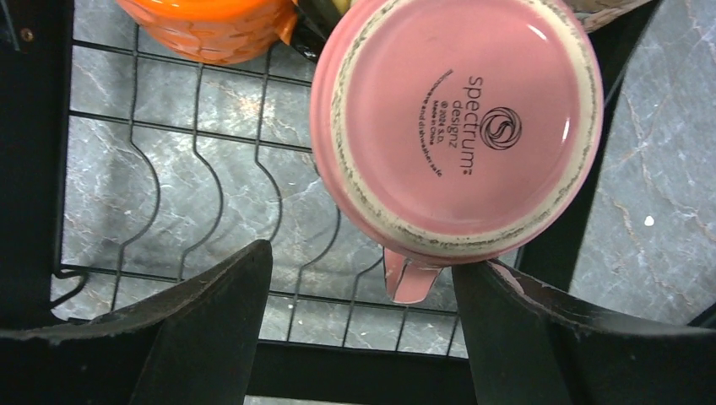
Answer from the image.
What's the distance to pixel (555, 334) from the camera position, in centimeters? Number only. 6.8
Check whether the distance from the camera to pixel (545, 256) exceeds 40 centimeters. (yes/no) no
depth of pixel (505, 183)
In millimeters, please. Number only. 96
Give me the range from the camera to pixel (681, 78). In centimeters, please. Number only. 25.0
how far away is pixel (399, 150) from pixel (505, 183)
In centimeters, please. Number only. 2.9
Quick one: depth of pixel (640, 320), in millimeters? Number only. 73
